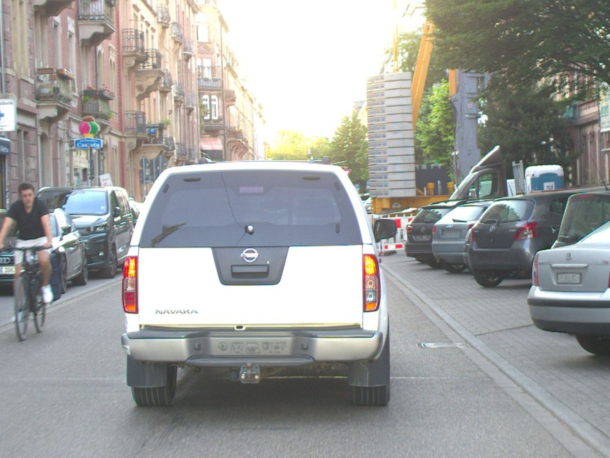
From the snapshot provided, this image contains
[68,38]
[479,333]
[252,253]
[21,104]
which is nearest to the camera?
[252,253]

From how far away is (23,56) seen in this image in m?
41.5

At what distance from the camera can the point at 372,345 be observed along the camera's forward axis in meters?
9.96

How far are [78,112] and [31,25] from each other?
224 inches

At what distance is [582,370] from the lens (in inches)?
534

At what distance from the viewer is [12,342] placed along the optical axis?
1672 centimetres

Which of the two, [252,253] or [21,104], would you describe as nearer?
[252,253]

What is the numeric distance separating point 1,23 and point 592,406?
102 ft

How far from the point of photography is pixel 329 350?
995 cm

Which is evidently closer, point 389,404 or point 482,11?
point 389,404

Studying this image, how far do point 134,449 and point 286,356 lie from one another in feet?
4.05

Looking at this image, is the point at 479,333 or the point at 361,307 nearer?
the point at 361,307

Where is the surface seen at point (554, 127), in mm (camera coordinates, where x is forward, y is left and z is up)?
(66521, -10682, 4315)

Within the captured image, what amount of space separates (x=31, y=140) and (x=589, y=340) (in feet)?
97.6

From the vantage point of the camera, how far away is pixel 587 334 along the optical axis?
13.8 m

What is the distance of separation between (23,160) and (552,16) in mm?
15535

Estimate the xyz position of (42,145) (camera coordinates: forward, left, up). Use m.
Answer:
(44.21, 7.48, 2.36)

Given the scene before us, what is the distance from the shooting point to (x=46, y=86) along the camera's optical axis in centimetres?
4480

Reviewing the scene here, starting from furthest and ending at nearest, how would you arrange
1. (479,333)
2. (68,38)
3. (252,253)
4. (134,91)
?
(134,91) → (68,38) → (479,333) → (252,253)

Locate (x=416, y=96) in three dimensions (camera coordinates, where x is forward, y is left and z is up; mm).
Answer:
(50930, -3646, 4300)

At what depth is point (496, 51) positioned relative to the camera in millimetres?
31799

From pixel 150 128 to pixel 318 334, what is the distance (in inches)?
2282

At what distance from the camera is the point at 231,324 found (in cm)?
1010
